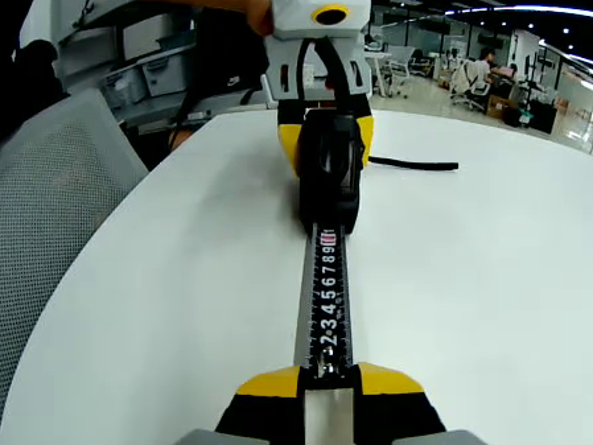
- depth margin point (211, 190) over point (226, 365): 0.150 metres.
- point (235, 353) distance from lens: 0.143 metres.
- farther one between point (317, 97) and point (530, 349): Point (317, 97).
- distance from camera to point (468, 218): 0.227 metres.
